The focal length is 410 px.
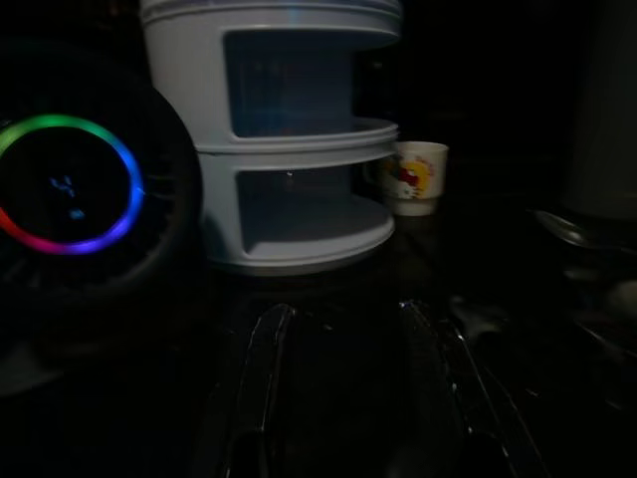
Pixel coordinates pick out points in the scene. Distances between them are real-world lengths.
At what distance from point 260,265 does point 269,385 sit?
0.275 m

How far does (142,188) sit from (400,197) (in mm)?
321

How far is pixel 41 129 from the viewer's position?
0.666 ft

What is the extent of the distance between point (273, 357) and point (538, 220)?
0.427 meters

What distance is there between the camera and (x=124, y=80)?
218 millimetres

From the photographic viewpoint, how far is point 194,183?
24.3cm

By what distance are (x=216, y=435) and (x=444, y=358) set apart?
4.5cm

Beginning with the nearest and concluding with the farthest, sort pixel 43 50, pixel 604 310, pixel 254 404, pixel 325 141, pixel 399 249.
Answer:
pixel 254 404 → pixel 43 50 → pixel 604 310 → pixel 325 141 → pixel 399 249

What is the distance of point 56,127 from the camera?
0.675ft

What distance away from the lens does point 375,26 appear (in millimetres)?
316

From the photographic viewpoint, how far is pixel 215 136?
1.010 feet

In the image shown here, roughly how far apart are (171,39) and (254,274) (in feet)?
0.642

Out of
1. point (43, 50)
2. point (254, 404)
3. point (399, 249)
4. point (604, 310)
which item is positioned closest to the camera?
point (254, 404)

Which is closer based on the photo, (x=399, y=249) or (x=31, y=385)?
(x=31, y=385)

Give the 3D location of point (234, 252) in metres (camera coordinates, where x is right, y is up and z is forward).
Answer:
(-0.075, -0.012, 0.342)

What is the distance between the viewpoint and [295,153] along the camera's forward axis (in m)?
0.315

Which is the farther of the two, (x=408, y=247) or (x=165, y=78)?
(x=408, y=247)

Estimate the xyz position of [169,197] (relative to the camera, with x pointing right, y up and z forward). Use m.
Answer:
(-0.091, 0.024, 0.239)

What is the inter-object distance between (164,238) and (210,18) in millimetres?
162

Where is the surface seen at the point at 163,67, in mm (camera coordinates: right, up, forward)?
(-125, 134, 312)

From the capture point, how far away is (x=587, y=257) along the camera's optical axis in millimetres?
375

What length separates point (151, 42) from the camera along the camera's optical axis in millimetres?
316

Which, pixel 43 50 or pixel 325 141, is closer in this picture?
pixel 43 50
